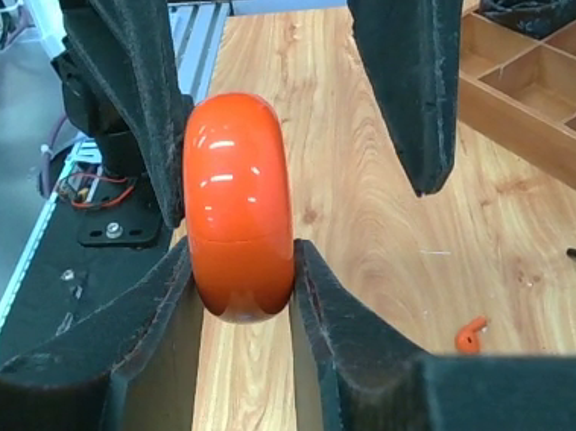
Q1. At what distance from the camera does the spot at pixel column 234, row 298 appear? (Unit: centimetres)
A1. about 11.4 centimetres

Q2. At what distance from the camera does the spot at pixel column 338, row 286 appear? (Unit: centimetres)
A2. about 11.1 centimetres

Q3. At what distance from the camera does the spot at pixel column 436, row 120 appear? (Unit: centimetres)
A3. about 13.6 centimetres

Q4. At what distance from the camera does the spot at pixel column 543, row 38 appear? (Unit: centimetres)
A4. about 54.3 centimetres

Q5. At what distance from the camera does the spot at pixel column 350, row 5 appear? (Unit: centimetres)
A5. about 17.6 centimetres

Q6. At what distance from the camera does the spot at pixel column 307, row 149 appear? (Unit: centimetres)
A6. about 55.1 centimetres

